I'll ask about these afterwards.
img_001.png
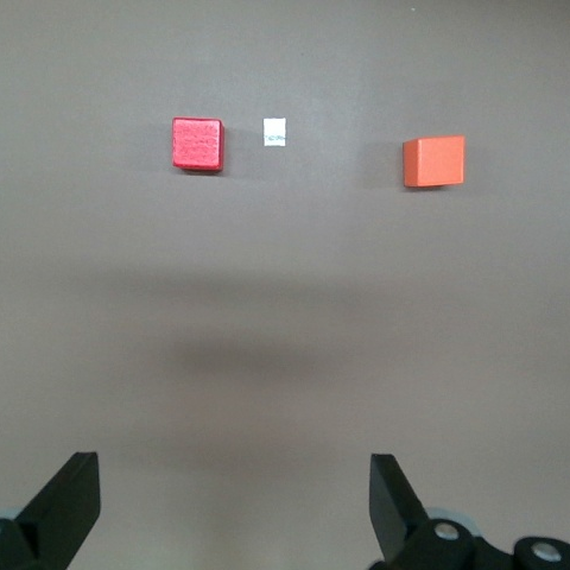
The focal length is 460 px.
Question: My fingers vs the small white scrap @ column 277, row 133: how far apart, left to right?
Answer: 2.4 centimetres right.

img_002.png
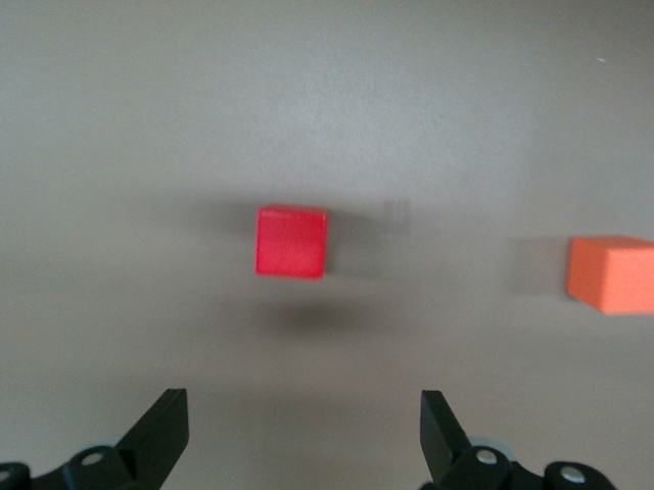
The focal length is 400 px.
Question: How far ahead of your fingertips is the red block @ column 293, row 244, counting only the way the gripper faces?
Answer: 13.1 centimetres.

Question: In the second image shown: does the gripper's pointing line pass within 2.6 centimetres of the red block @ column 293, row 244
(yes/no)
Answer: No.

